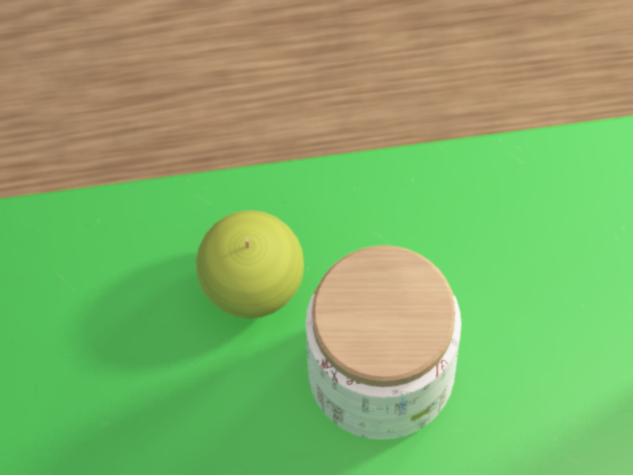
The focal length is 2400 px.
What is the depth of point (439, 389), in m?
1.359
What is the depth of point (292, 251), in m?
1.400
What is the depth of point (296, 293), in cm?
144.2
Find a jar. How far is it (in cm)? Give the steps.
Pixel: (382, 342)
Endpoints: (307, 342), (458, 342)
Span in pixels = 458 - 307 = 151 px
True span ≈ 8.4 cm
Depth = focal length × true span / span in pixels = 2400 × 8.4 / 151 = 133.5 cm
